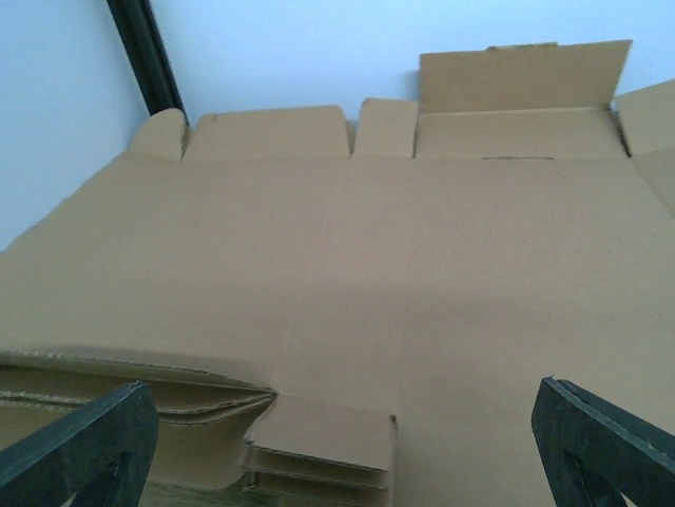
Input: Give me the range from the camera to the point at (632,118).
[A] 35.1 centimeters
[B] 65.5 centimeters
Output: A
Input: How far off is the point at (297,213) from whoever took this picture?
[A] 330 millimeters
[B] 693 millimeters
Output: A
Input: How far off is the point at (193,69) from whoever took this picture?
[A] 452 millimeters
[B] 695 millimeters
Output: A
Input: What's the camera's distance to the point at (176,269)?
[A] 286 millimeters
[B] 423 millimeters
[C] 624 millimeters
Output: A
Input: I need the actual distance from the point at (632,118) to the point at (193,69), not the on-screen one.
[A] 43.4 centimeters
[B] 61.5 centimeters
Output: A
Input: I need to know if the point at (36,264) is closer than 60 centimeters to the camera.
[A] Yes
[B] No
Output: A
